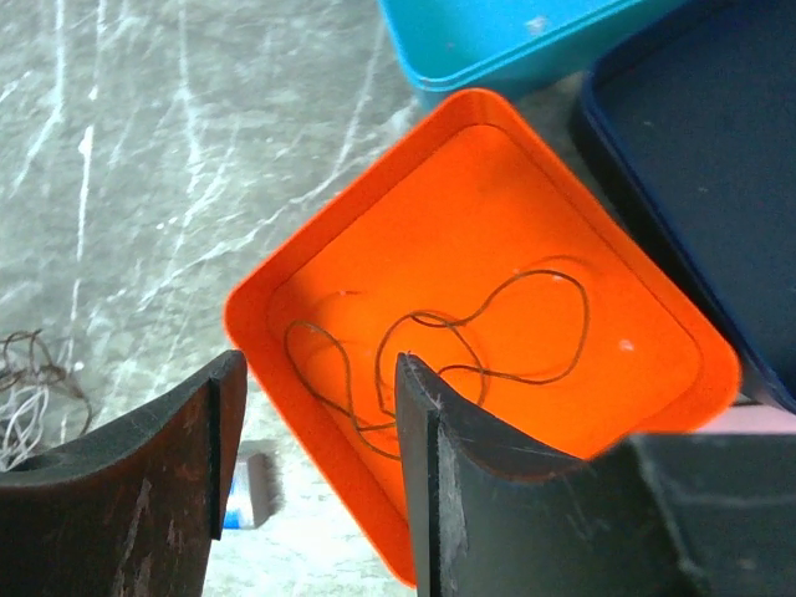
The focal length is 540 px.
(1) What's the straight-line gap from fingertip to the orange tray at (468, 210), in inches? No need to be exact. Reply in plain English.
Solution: Straight-line range from the fingertips to the orange tray at (468, 210): 7 in.
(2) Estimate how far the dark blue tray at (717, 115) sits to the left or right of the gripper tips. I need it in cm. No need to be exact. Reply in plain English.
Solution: The left/right displacement of the dark blue tray at (717, 115) relative to the tool tip is 20 cm to the right.
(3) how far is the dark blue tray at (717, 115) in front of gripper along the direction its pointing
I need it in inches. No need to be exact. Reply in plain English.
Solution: The dark blue tray at (717, 115) lies ahead of the gripper tips, along the gripper axis, by 6 in.
